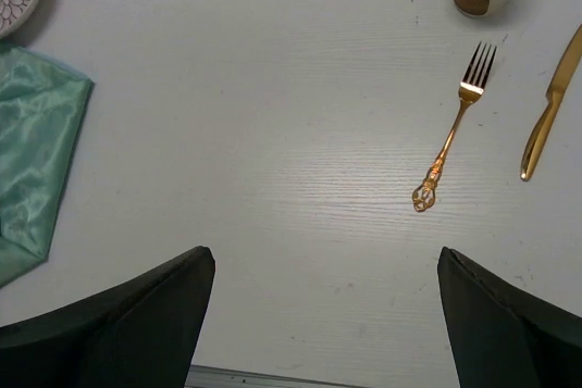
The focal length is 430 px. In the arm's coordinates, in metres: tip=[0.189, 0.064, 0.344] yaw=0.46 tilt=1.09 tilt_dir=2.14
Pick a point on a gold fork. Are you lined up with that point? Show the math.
Gold fork: at (474, 80)
Going straight down, the gripper lands at: (394, 282)
Error right in the picture ≈ 0.096 m
Error up in the picture ≈ 0.229 m
Picture right, in the arm's axes = (cos(yaw), sin(yaw)) = (cos(0.46), sin(0.46)) = (0.896, 0.444)
Picture up, in the arm's axes = (-sin(yaw), cos(yaw)) = (-0.444, 0.896)
Move = error right × picture right + error up × picture up = 0.096 × (0.896, 0.444) + 0.229 × (-0.444, 0.896) = (-0.016, 0.248) m
New position = tip + move = (0.189, 0.064) + (-0.016, 0.248) = (0.173, 0.312) m
Distance to move = √((-0.016)² + 0.248²) = 0.249 m
Lined up (within 0.02 m)? 0.249 ≥ 0.02, so no
